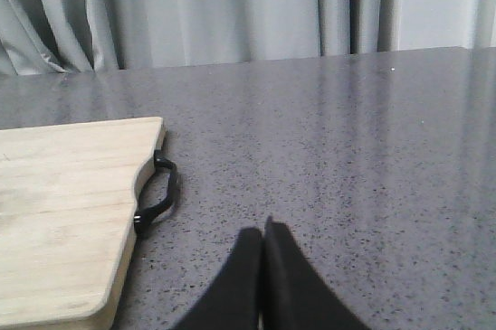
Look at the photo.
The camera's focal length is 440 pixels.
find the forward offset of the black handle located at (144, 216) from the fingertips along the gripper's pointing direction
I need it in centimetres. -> Still 15.5 cm.
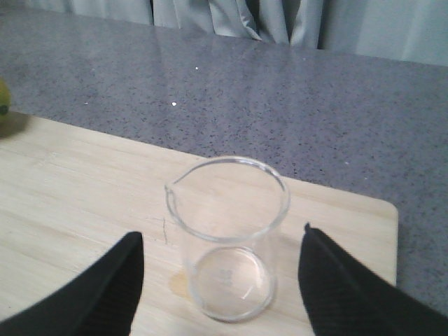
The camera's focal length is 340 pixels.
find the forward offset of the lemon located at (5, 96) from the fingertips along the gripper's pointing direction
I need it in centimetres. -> Still 18.1 cm.
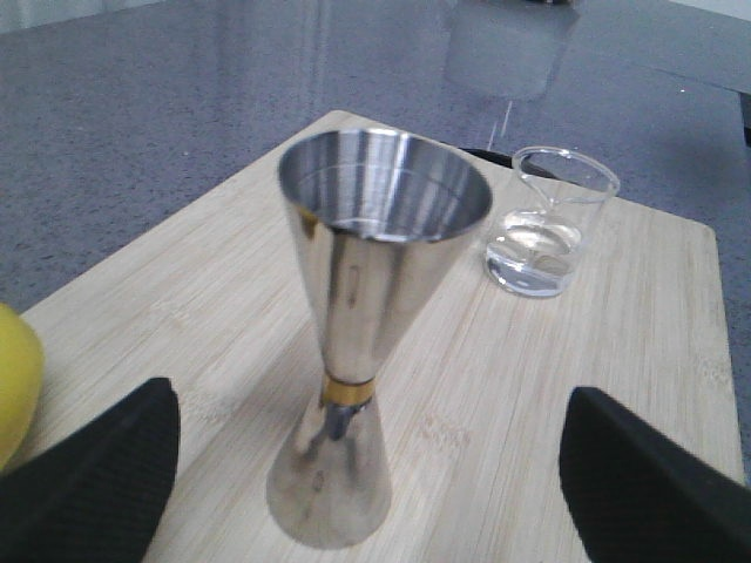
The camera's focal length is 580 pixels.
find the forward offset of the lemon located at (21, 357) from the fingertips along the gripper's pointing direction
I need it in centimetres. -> Still 5.2 cm.
